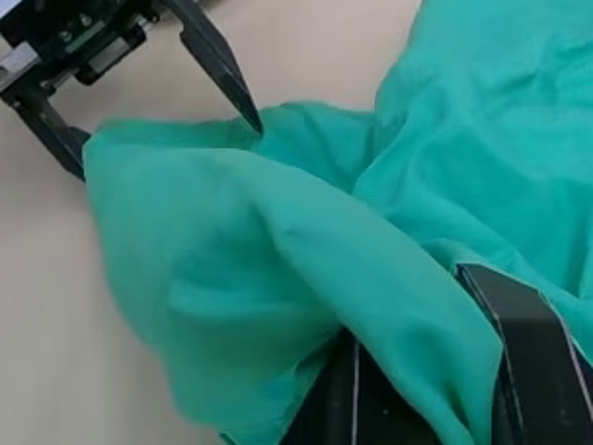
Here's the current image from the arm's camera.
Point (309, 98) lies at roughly 375 mm from the camera.
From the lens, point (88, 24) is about 314 mm away.
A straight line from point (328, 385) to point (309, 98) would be 318 mm long.
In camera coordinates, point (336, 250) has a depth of 75 mm.
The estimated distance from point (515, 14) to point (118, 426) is 266 mm.
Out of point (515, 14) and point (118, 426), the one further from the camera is point (515, 14).
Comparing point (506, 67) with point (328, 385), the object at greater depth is point (506, 67).
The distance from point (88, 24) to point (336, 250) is 267 mm.
